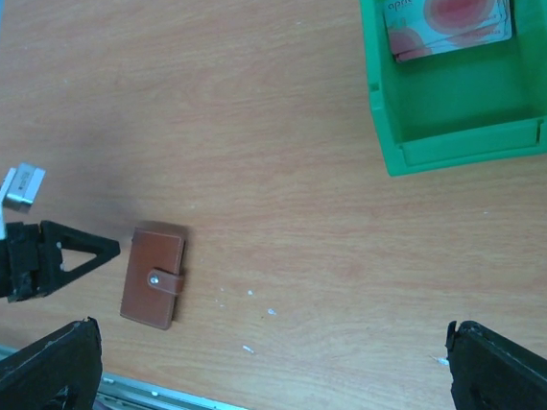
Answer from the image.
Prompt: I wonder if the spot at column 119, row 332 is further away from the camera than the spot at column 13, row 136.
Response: No

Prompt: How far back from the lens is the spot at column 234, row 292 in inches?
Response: Depth: 15.3 inches.

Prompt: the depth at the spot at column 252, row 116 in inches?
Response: 16.1 inches or so.

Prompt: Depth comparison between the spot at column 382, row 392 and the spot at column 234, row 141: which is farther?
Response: The spot at column 234, row 141 is the more distant one.

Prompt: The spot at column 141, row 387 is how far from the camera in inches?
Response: Around 16.7 inches.

